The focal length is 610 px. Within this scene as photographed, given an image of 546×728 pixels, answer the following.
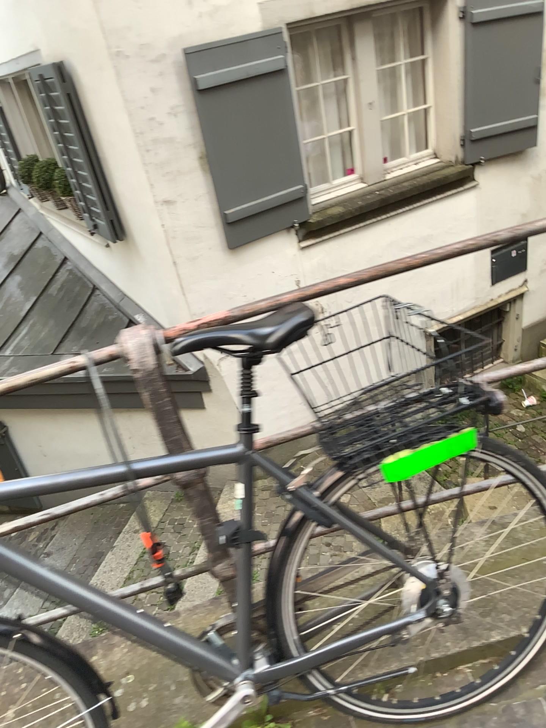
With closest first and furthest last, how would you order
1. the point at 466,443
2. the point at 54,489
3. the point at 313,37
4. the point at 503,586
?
the point at 466,443, the point at 54,489, the point at 503,586, the point at 313,37

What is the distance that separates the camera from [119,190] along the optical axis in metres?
4.19

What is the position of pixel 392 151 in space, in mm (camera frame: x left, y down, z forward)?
(-928, -1655, 4750)

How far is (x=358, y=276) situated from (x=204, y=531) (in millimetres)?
674

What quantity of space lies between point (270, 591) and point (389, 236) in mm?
3694

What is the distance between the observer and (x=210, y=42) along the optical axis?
3500 millimetres

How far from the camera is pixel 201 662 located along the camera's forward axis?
129 cm

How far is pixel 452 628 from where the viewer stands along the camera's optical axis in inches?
61.0

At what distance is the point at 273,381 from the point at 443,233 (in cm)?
172

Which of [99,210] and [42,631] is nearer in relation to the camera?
[42,631]

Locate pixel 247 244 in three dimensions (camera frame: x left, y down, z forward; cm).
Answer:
(18, -79, 409)

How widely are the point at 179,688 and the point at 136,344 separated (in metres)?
0.98

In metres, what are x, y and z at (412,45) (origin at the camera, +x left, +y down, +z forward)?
(-1.01, -2.32, 4.45)

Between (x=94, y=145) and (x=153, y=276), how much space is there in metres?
0.99

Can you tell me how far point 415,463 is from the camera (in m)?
1.05

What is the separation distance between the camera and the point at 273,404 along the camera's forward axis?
4.62 m

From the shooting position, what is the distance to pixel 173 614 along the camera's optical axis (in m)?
1.72

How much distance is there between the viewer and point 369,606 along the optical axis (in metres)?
1.63

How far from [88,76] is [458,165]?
271cm

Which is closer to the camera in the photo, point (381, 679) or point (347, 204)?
point (381, 679)

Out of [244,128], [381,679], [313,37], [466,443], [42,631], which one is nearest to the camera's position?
[466,443]

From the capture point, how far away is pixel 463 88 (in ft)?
14.5

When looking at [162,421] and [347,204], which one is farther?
[347,204]
